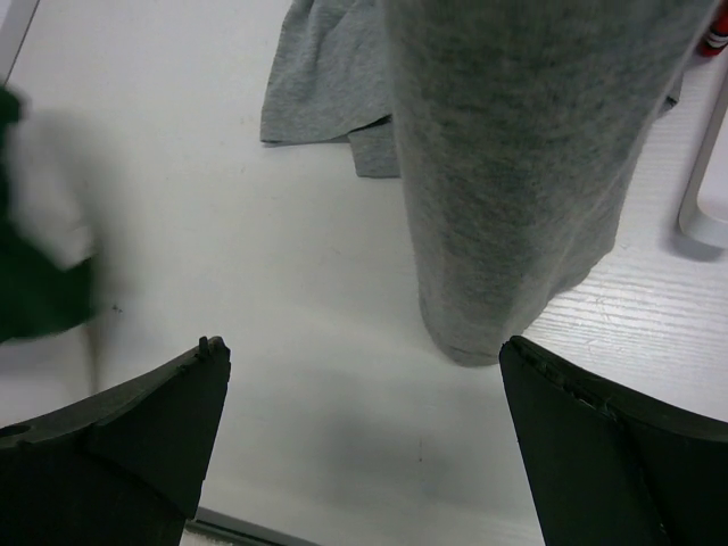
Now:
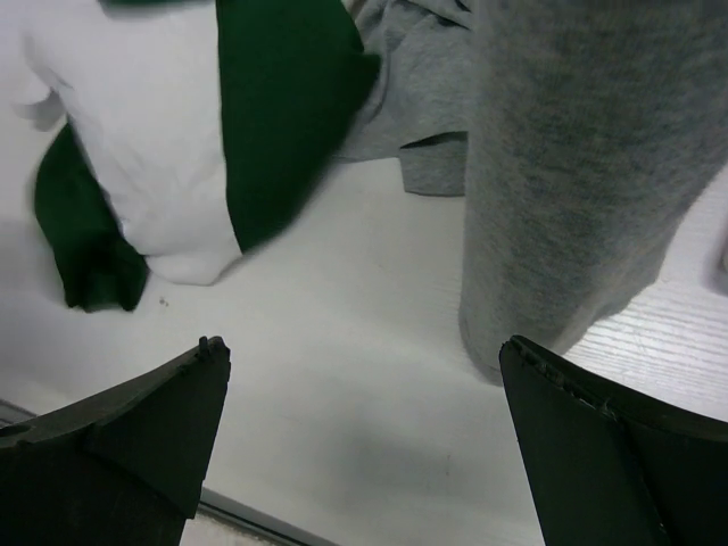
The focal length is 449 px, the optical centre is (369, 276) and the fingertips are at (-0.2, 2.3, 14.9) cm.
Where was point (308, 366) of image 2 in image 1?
[274, 362]
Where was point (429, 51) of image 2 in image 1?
[371, 29]
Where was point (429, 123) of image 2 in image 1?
[377, 105]
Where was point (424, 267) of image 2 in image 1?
[383, 251]
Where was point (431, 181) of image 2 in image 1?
[383, 162]
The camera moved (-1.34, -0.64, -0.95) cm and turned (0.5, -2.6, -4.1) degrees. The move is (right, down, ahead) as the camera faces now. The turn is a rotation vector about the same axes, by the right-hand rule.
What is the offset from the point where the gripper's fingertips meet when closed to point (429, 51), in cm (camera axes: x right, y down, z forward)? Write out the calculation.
Same point in image 1: (371, 29)
Lens distortion: small
Corrected for the turn = (371, 29) rotated by (-0.5, 2.6, 4.1) degrees = (409, 35)
Shift in x = 409 - 429 = -20 px
Pixels from centre = 409 - 369 = 40 px
Depth = (focal length * move right - pixels from centre * move ahead) / shift = (449 * (-1.34) - 40 * (-0.95)) / (-20) = (-601.66 - (-38)) / (-20) = -563.66 / (-20) = 28.2 cm
Right of the camera = (x - centre x) * depth / focal length = (429 - 369) * 28.2 / 449 = 3.8 cm
Down from the camera = (y - centre y) * depth / focal length = (51 - 276) * 28.2 / 449 = -14.1 cm
Offset = (right, down, depth) - fingertips = (3.8, -14.1, 28.2) - (-0.2, 2.3, 14.9) = (4.0, -16.4, 13.3) cm
Would closing now pinch that exact spot? no
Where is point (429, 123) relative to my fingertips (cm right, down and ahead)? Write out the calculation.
Same point in image 1: (377, 105)
Lens distortion: small
Corrected for the turn = (377, 105) rotated by (-0.5, 2.6, 4.1) degrees = (409, 111)
Shift in x = 409 - 429 = -20 px
Pixels from centre = 409 - 369 = 40 px
Depth = (focal length * move right - pixels from centre * move ahead) / shift = (449 * (-1.34) - 40 * (-0.95)) / (-20) = (-601.66 - (-38)) / (-20) = -563.66 / (-20) = 28.2 cm
Right of the camera = (x - centre x) * depth / focal length = (429 - 369) * 28.2 / 449 = 3.8 cm
Down from the camera = (y - centre y) * depth / focal length = (123 - 276) * 28.2 / 449 = -9.6 cm
Offset = (right, down, depth) - fingertips = (3.8, -9.6, 28.2) - (-0.2, 2.3, 14.9) = (4.0, -11.9, 13.3) cm
Would closing now pinch that exact spot? no
